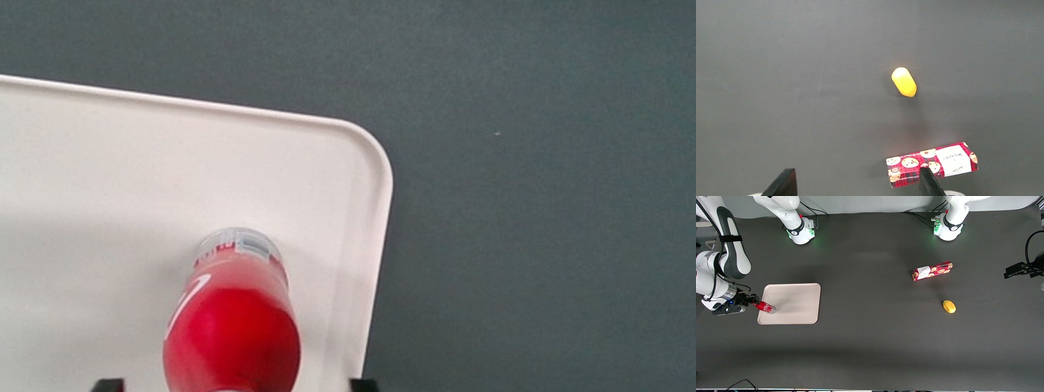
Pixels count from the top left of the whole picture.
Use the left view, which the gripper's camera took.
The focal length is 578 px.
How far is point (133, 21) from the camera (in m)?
0.29
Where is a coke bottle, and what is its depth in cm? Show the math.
Pixel: (229, 347)
Edge pixels: (166, 379), (296, 379)
Size in pixels = 296 - 166 = 130 px
Actual size ≈ 4.1 cm
Depth = focal length × actual size / size in pixels = 578 × 4.1 / 130 = 18.2 cm
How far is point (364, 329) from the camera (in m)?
0.32
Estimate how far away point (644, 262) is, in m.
0.33
